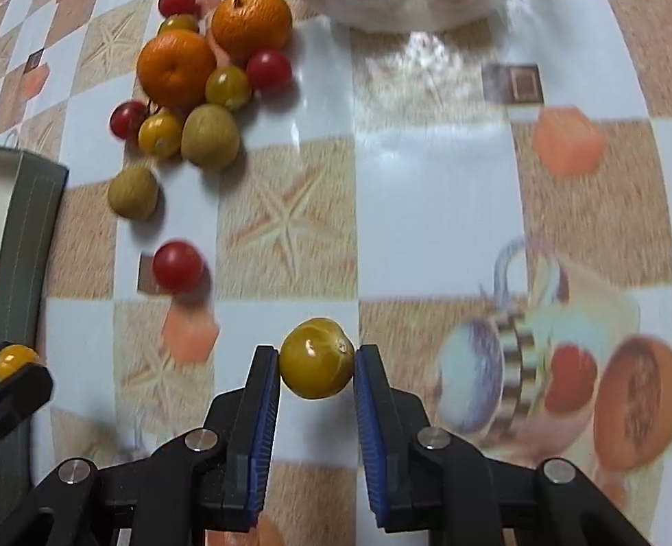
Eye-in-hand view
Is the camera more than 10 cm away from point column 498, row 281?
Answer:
Yep.
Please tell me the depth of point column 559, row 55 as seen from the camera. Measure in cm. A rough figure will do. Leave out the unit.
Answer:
14
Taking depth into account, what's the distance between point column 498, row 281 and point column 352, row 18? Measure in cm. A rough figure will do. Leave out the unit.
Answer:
11
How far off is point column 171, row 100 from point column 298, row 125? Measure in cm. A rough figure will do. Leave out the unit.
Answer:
6
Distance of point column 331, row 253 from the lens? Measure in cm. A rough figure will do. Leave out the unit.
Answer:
16
